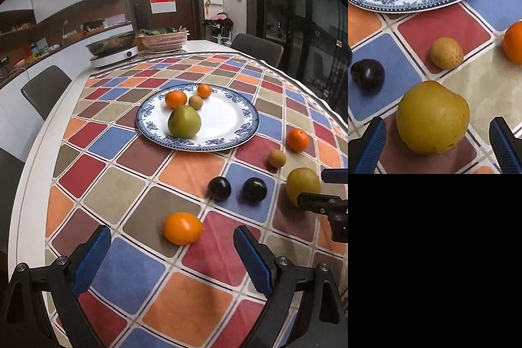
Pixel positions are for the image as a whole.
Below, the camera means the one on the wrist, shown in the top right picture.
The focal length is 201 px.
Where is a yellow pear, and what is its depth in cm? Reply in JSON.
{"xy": [433, 117], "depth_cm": 11.3}
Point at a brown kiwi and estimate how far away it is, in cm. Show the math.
Location: (446, 53)
Edge pixels: (436, 39), (455, 67)
Apparent size = sqrt((455 - 436)^2 + (67 - 39)^2) = 34 px
Actual size: about 2.7 cm
Depth = focal length * actual size / apparent size = 201 * 2.7 / 34 = 16.0 cm
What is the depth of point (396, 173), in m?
0.137
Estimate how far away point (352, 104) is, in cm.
16.3
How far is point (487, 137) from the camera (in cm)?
14.6
